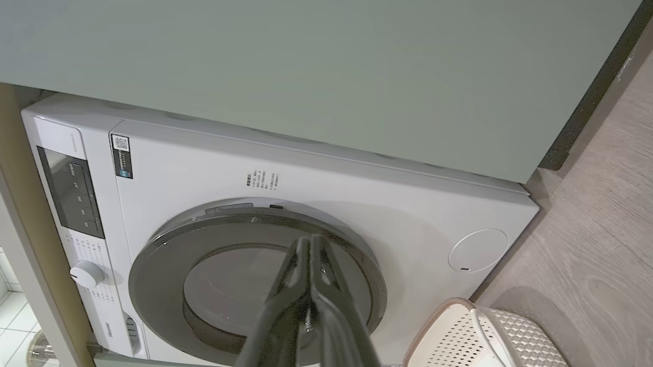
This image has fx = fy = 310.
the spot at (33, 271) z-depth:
19.4 in.
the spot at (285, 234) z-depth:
18.7 in.
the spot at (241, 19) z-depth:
13.9 in.
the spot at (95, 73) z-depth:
14.3 in.
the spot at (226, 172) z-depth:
17.3 in.
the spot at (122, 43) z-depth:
13.8 in.
